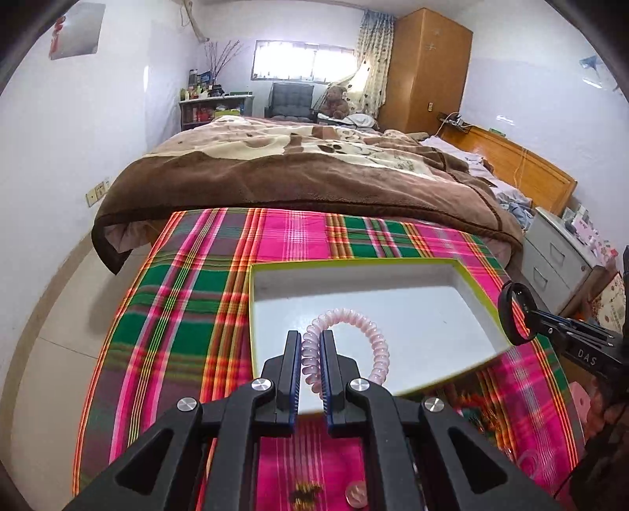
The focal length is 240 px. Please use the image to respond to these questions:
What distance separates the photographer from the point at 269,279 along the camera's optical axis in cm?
25.2

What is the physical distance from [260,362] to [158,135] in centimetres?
230.9

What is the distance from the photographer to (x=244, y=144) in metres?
0.779

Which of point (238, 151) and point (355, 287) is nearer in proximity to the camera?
point (355, 287)

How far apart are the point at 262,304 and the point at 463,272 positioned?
27.0cm

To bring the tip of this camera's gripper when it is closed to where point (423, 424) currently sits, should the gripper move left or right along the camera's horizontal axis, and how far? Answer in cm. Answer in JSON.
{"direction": "right", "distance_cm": 3.4}

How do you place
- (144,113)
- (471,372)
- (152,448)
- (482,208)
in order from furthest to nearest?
1. (144,113)
2. (482,208)
3. (471,372)
4. (152,448)

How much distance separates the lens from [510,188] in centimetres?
98.9

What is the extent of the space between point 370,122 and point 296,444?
2.811 metres

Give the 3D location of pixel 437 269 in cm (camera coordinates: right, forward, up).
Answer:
(17.3, 30.0, 0.8)

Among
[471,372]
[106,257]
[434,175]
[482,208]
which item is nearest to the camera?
[471,372]

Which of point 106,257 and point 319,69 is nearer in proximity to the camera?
point 106,257

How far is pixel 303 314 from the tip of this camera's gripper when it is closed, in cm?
11.2

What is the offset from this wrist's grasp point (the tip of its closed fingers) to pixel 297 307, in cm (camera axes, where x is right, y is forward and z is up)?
(-1.4, 11.6, 0.1)

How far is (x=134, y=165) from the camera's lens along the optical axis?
1.918 feet

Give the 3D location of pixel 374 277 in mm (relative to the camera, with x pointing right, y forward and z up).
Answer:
(75, 282, -3)

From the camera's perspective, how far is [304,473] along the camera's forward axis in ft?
0.431

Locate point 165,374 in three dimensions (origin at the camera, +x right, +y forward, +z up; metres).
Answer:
(-0.128, 0.170, -0.087)

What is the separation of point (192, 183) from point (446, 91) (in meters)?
2.361

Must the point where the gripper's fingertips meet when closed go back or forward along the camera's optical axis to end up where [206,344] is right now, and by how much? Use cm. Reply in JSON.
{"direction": "forward", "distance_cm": 7.1}

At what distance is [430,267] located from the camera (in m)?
0.296

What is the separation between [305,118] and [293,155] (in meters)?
1.816

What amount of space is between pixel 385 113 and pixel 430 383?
2.832 m

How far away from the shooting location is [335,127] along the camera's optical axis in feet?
4.263

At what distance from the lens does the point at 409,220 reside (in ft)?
2.287

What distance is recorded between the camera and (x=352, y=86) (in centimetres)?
210.2
